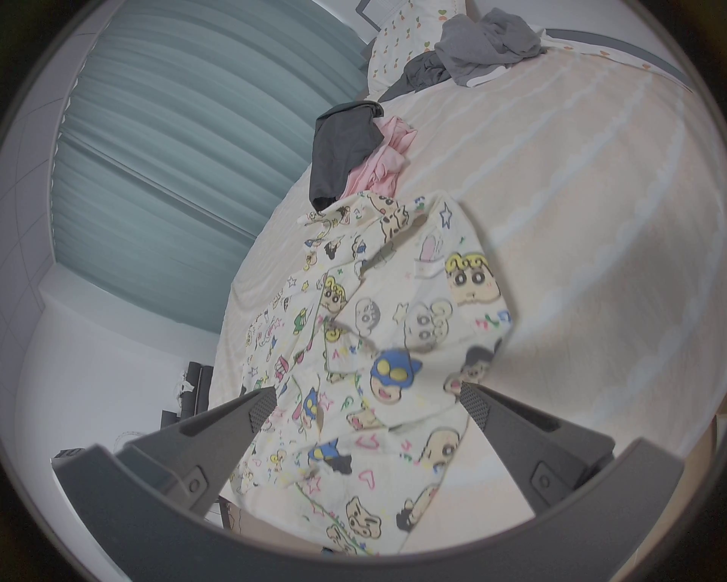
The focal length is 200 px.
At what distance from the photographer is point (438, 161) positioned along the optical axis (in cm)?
23.5

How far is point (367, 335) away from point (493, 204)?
0.619 feet

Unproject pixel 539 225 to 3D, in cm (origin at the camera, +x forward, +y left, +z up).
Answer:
(12.2, -14.5, 5.4)

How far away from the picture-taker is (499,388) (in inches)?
4.29

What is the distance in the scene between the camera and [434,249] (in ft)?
0.63

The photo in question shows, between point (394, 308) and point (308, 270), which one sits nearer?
point (394, 308)

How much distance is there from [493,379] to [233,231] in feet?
6.11

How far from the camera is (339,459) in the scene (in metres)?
0.16

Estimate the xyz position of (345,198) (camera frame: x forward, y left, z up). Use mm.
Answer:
(294, 28, 148)

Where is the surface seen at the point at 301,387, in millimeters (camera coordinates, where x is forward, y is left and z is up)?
(248, 85, -132)

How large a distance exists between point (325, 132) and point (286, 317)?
1.276 ft

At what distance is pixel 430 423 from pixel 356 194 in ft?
0.98

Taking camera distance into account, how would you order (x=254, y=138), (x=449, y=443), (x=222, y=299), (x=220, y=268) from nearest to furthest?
(x=449, y=443)
(x=254, y=138)
(x=220, y=268)
(x=222, y=299)

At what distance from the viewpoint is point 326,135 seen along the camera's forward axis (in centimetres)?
32.7

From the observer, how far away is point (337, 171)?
29.6cm

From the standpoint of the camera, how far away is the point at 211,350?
2.09 metres

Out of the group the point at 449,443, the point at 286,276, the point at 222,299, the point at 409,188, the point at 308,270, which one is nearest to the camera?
the point at 449,443

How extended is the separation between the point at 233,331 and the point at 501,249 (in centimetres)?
93.7

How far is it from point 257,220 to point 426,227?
1.64 m

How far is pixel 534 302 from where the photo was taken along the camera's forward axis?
0.365 feet

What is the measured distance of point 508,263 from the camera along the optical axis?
0.439 ft

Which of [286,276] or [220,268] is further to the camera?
[220,268]

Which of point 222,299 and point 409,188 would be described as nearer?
point 409,188
